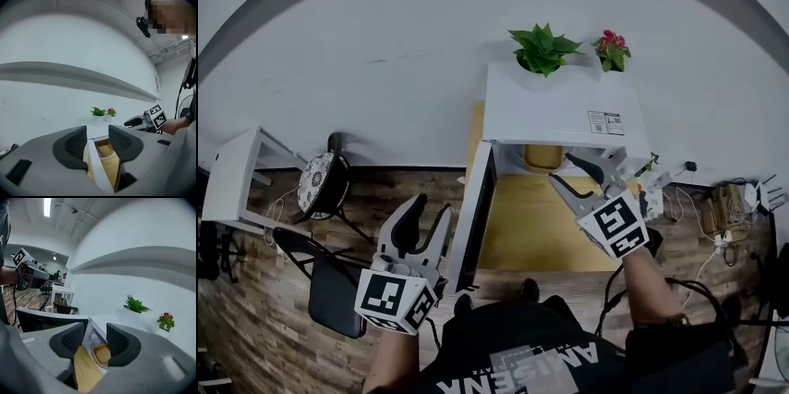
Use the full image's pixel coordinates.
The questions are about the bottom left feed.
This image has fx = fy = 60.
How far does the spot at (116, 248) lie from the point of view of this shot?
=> 398 mm, roughly.
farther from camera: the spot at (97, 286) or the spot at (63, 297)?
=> The spot at (63, 297), it's more distant.
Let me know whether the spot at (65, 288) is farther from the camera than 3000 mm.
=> no
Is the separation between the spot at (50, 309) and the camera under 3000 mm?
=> yes
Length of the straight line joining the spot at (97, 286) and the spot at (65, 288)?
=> I get 1563 mm.
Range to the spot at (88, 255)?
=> It's about 812 mm away.
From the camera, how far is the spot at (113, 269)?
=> It's roughly 606 mm from the lens.
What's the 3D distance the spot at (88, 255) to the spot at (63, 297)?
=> 2277 mm or so.
